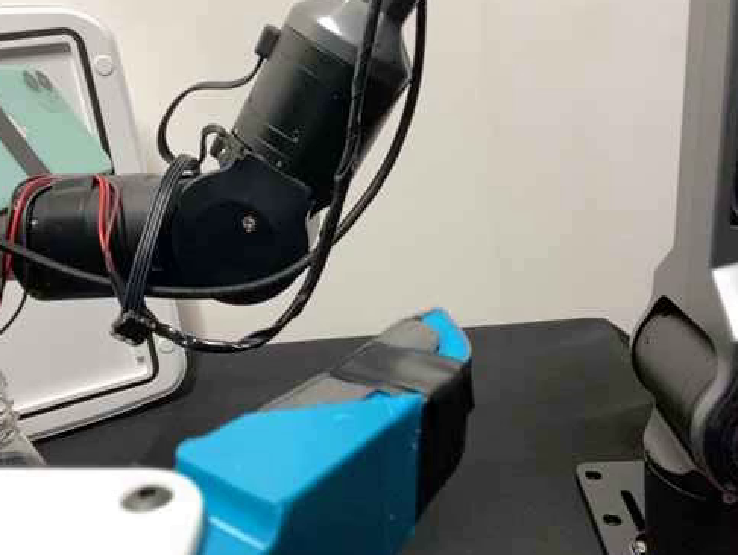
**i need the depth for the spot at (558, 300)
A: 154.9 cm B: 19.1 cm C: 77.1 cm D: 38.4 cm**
C

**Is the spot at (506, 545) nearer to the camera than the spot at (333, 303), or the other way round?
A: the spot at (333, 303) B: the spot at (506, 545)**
B

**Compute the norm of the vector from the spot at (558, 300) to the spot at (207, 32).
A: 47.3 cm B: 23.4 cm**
A

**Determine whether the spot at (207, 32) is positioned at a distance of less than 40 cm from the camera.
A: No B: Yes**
A

